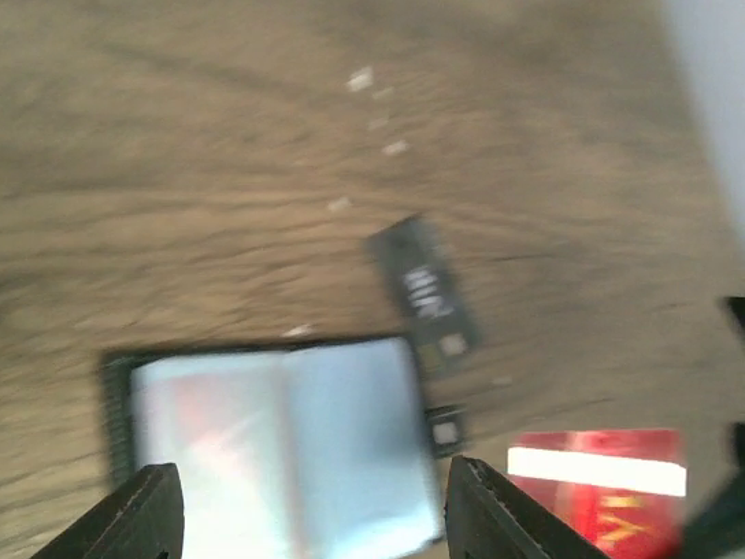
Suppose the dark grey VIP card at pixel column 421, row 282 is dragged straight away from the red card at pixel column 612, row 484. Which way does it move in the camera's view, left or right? Left.
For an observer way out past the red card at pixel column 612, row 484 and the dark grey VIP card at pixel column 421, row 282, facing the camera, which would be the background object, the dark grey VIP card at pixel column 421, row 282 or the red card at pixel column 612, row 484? The red card.
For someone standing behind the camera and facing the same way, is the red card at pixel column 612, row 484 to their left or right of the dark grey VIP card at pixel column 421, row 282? Right.
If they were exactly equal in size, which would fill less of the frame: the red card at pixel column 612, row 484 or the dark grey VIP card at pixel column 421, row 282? The dark grey VIP card.
